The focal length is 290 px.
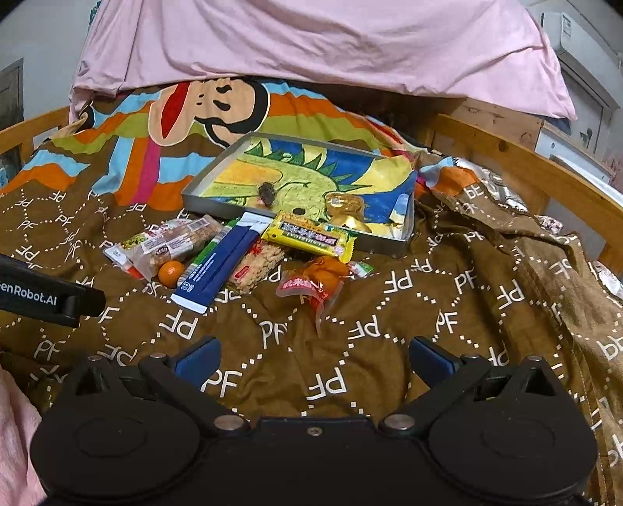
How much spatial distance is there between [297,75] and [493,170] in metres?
0.535

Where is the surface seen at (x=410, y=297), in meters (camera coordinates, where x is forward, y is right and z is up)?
(0.300, 0.102, -0.031)

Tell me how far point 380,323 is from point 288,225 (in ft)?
0.559

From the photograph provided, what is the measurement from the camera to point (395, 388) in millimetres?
226

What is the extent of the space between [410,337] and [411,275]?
0.090 metres

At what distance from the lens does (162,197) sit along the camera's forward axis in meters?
0.467

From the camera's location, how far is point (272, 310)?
0.293 meters

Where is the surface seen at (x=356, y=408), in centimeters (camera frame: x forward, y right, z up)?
(21.5, 3.3, -11.2)

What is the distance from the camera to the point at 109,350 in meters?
0.197

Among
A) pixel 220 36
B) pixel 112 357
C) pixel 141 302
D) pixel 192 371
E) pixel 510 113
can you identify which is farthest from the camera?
pixel 220 36

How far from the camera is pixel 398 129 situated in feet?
2.817

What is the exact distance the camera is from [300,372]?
9.17 inches

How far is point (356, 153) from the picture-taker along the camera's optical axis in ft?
1.848

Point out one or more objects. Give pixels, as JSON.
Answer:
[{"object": "orange pouch", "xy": [319, 278]}]

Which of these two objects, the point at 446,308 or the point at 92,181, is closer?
the point at 446,308

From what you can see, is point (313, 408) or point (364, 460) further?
point (313, 408)

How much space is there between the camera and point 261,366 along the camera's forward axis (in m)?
0.246

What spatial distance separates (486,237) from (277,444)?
39.0 centimetres
